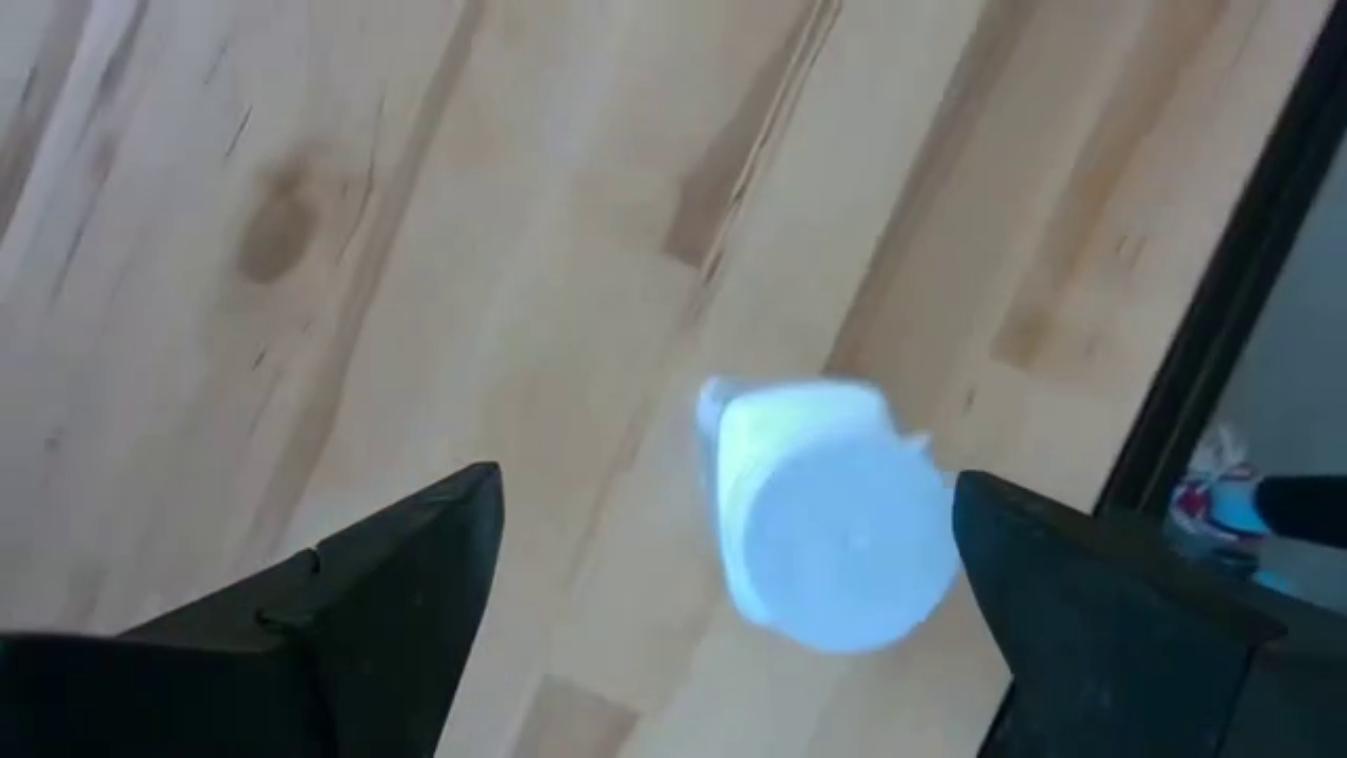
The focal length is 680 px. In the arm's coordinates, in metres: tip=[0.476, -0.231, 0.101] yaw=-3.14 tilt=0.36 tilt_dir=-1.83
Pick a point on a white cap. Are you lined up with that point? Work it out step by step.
White cap: at (845, 535)
Where the gripper would land: (728, 492)
Error right in the image ≈ 0.020 m
Error up in the image ≈ -0.007 m
Image right, in the arm's axes = (cos(yaw), sin(yaw)) = (cos(-3.14), sin(-3.14)) = (-1.000, -0.002)
Image up, in the arm's axes = (-sin(yaw), cos(yaw)) = (0.002, -1.000)
Move = error right * image right + error up * image up = 0.020 * (-1.000, -0.002) + (-0.007) * (0.002, -1.000) = (-0.020, 0.007) m
New position = tip + move = (0.476, -0.231) + (-0.020, 0.007) = (0.456, -0.224) m
Length of the move = sqrt((-0.020)^2 + 0.007^2) = 0.021 m
Lined up (within 0.02 m)? 0.021 >= 0.02, so no
